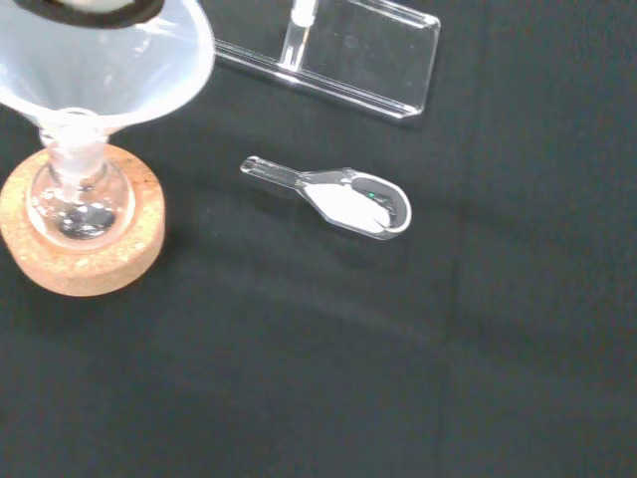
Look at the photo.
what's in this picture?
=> A translucent funnel sits in a small round-bottomed glass flask on a cork ring, next to a clear scoop-like vessel holding something white and a clear plastic stand, all on a dark surface.
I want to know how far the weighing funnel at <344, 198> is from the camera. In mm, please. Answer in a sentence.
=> From the lens, the weighing funnel at <344, 198> is about 368 millimetres away.
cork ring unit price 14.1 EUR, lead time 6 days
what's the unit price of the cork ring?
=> 14.1 EUR
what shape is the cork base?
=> The cork base is round, like a thick ring.
